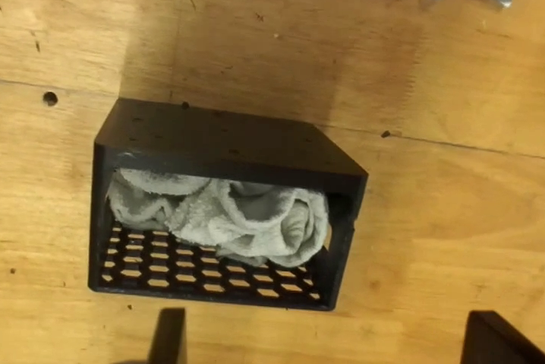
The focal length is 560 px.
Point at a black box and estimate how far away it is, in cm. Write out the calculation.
Position in the image: (222, 145)
Opposite edges: (91, 192), (357, 216)
Size in pixels = √((357 − 91)² + (216 − 192)²) = 267 px
Actual size ≈ 13.3 cm
Distance from the camera = focal length × actual size / size in pixels = 560 × 13.3 / 267 = 27.9 cm
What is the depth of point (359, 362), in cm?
48.8
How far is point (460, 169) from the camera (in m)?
0.42
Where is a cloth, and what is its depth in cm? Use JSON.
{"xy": [202, 214], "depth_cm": 31.4}
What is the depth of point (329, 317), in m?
0.47
